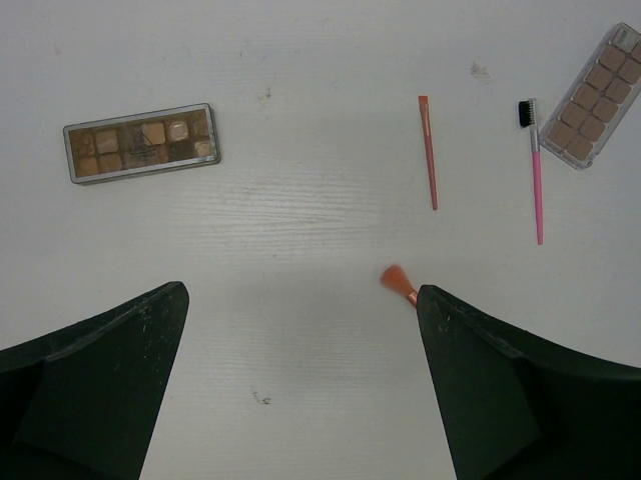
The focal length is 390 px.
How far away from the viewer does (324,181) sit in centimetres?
34.8

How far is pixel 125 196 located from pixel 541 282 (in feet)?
1.249

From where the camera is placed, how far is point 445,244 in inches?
13.83

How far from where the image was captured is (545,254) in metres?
0.354

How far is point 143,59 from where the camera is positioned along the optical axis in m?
0.344

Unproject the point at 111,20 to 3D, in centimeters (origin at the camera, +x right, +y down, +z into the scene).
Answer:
(-18.2, -20.1, 34.3)

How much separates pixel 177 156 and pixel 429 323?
276 millimetres

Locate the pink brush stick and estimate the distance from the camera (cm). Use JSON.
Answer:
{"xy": [536, 175], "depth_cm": 35.2}

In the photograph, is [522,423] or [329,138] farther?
[329,138]

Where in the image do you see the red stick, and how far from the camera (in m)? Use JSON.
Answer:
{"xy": [429, 153], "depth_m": 0.350}

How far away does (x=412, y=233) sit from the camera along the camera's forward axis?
0.350 meters

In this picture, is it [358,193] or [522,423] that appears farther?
[358,193]

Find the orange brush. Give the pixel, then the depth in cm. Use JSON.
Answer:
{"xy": [399, 284], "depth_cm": 34.7}

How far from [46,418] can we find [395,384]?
31.5 cm

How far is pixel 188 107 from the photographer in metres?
0.335

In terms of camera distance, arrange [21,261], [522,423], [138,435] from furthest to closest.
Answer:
[21,261] > [138,435] > [522,423]

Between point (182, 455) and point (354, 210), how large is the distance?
26.6 cm

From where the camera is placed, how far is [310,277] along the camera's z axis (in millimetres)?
348

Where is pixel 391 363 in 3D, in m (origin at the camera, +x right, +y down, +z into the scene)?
(0.067, 0.105, 0.350)

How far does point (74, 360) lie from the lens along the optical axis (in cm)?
8.1
